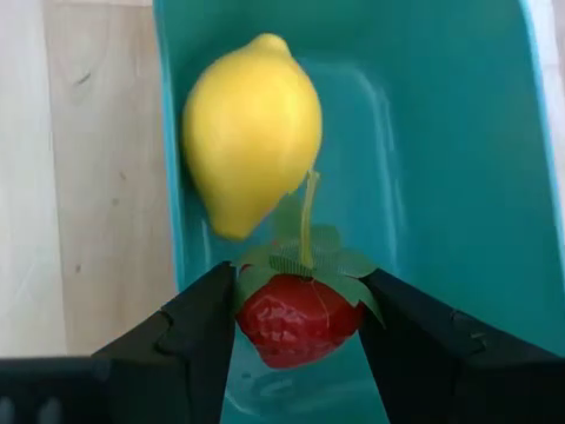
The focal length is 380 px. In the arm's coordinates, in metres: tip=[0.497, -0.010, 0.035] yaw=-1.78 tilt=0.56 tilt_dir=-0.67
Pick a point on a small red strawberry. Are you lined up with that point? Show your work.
Small red strawberry: at (296, 328)
Spot straight below the gripper: (298, 282)
Offset right in the image ≈ -0.011 m
Offset up in the image ≈ -0.009 m
Image right, in the arm's axes = (cos(yaw), sin(yaw)) = (cos(-1.78), sin(-1.78)) = (-0.208, -0.978)
Image up, in the arm's axes = (-sin(yaw), cos(yaw)) = (0.978, -0.208)
Move = offset right × image right + offset up × image up = -0.011 × (-0.208, -0.978) + (-0.009) × (0.978, -0.208) = (-0.007, 0.013) m
Target = tip + move = (0.497, -0.010) + (-0.007, 0.013) = (0.490, 0.003) m
Length of the move = √((-0.007)² + 0.013²) = 0.015 m
Lined up (within 0.02 m)? 0.015 < 0.02, so yes
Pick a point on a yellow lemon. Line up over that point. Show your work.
Yellow lemon: at (251, 130)
Spot straight below the gripper: (298, 282)
Offset right in the image ≈ -0.017 m
Offset up in the image ≈ 0.040 m
Image right, in the arm's axes = (cos(yaw), sin(yaw)) = (cos(-1.78), sin(-1.78)) = (-0.208, -0.978)
Image up, in the arm's axes = (-sin(yaw), cos(yaw)) = (0.978, -0.208)
Move = offset right × image right + offset up × image up = -0.017 × (-0.208, -0.978) + 0.040 × (0.978, -0.208) = (0.043, 0.008) m
Target = tip + move = (0.497, -0.010) + (0.043, 0.008) = (0.540, -0.002) m
Length of the move = √(0.043² + 0.008²) = 0.044 m
Lined up already (within 0.02 m)? 0.044 ≥ 0.02, so no
